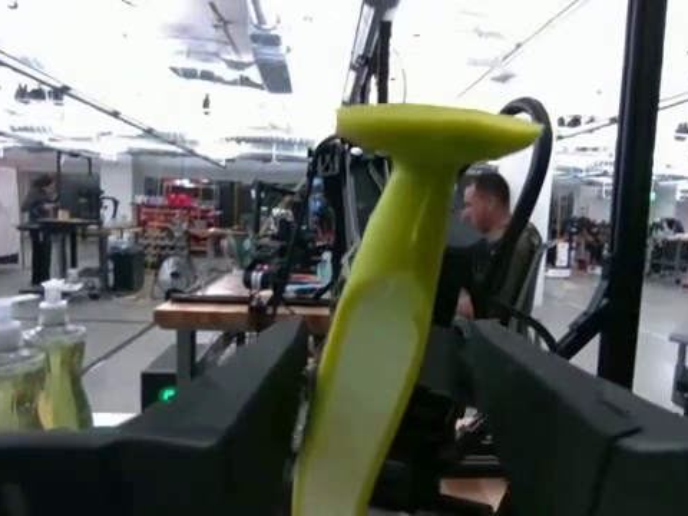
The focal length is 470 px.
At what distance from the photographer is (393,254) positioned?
3.35 inches

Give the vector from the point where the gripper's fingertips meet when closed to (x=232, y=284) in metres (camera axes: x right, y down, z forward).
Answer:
(-0.535, 0.105, 2.091)

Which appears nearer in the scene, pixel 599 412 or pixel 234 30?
pixel 599 412

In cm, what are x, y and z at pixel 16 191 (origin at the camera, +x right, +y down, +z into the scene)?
(-360.7, -73.5, 514.8)

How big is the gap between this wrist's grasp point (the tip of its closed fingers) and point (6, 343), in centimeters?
43.9

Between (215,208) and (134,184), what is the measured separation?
3.475 feet

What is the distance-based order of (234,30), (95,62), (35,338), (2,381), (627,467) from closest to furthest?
(627,467), (2,381), (35,338), (234,30), (95,62)

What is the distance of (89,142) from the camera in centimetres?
530.9

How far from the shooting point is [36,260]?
16.807 feet

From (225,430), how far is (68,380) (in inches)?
21.38

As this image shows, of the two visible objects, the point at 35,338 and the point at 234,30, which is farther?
the point at 234,30

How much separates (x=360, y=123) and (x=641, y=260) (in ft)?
2.075

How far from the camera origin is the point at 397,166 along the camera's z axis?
0.095 metres

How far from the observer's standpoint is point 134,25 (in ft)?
13.967

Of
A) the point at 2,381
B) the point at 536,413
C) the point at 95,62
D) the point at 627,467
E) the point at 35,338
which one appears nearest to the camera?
the point at 627,467

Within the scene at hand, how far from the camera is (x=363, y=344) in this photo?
0.278 ft

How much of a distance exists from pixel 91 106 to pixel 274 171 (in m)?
2.137

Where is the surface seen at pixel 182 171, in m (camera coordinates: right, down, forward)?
(-1.874, -1.011, 5.440)

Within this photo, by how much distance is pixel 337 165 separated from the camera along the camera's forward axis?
0.491 meters

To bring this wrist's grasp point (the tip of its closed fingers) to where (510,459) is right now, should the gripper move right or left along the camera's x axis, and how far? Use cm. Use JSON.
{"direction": "right", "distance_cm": 1.9}

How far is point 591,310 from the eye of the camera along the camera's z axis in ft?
2.025

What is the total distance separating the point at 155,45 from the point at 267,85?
1147 millimetres

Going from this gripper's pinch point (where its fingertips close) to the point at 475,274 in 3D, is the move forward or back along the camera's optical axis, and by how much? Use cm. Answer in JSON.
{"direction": "forward", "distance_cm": 13.9}

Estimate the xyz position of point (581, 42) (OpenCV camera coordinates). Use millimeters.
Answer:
(2154, -1959, 4139)

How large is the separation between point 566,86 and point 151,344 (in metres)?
4.657

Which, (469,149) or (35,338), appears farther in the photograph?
(35,338)

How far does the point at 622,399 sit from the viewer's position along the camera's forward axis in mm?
67
